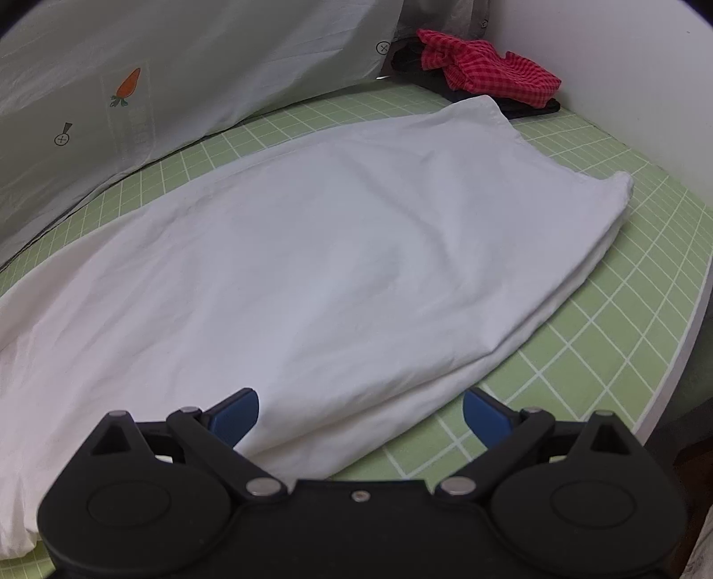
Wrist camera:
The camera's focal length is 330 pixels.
What distance is the spot at pixel (554, 332) from the camera at? Report lengths in cm. Just the number.
Answer:
21.6
what is distance between the spot at pixel (168, 453) and the spot at pixel (219, 511)
Report lengths in cm. Just the number.
Answer:
4.3
closest to cam between the spot at pixel (528, 338) and the spot at pixel (402, 229)?
Answer:
spot at pixel (528, 338)
Could you estimate how far the spot at pixel (219, 511) is from the camera? Report lengths in cm. Just the number.
Answer:
4.6
Compute the depth of the spot at pixel (420, 191) in camera coordinates. Report lengths in cm. Just the number.
Answer:
30.9
Who is nearer to the camera, the spot at pixel (492, 367) or the spot at pixel (168, 453)?
Answer:
spot at pixel (168, 453)
